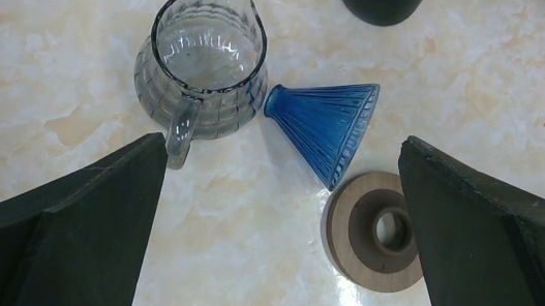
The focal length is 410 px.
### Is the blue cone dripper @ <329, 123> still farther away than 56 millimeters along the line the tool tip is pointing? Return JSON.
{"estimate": true}

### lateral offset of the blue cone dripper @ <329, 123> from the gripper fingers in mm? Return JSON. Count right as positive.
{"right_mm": 38}

